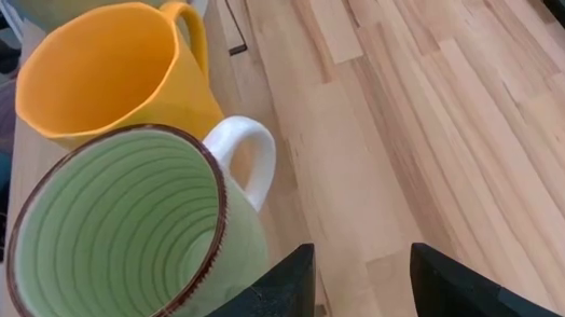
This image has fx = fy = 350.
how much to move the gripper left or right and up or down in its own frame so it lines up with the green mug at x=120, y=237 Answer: left: 11.7 centimeters / down: 2.4 centimeters
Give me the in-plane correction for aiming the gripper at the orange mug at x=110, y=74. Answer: left: 14.8 centimeters / up: 5.1 centimeters
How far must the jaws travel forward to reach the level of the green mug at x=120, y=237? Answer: approximately 5.8 centimeters
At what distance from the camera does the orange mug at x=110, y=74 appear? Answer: approximately 21.3 centimeters
